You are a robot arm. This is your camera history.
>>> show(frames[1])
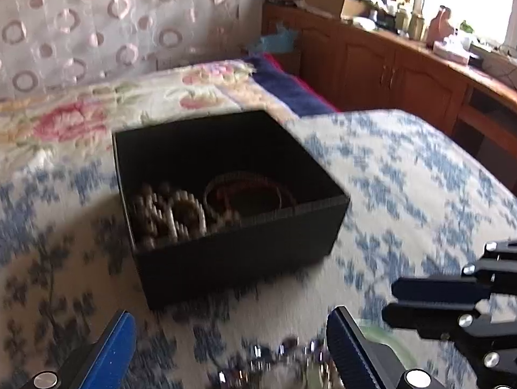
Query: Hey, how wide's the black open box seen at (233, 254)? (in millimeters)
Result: 141
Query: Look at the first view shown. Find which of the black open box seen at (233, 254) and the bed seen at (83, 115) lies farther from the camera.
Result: bed
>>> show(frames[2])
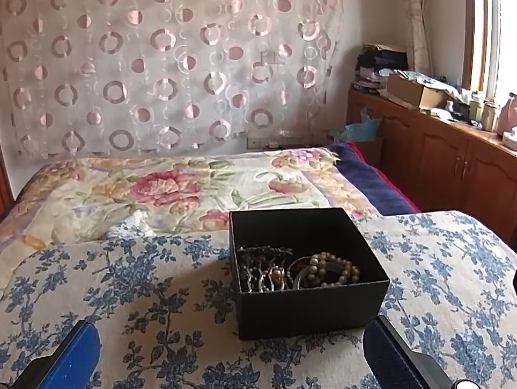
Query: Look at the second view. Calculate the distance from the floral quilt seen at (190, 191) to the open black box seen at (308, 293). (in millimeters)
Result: 985
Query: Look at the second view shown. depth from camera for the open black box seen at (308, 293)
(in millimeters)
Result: 243
